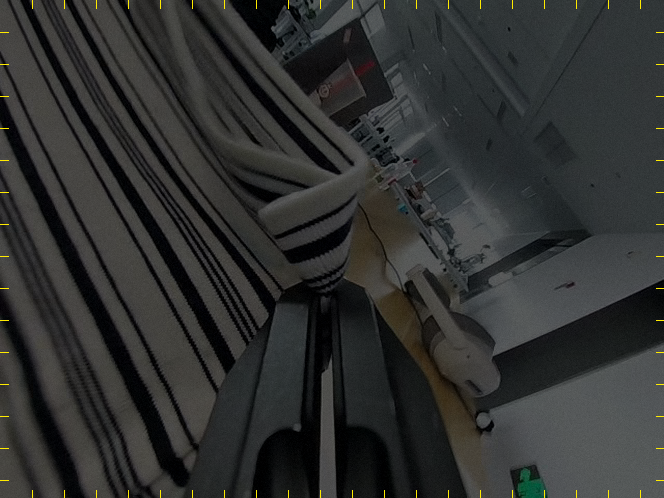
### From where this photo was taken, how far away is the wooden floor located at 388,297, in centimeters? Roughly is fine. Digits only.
57

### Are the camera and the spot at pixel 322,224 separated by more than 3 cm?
yes

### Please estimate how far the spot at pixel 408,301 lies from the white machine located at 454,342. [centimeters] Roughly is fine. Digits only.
14

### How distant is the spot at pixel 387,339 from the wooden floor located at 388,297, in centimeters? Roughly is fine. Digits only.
52

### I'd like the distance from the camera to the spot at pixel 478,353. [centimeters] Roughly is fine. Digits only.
55

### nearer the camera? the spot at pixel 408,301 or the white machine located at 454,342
white machine located at 454,342

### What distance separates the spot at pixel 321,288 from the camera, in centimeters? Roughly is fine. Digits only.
8

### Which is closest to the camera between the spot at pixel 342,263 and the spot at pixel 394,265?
spot at pixel 342,263

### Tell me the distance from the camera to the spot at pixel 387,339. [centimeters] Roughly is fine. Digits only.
7

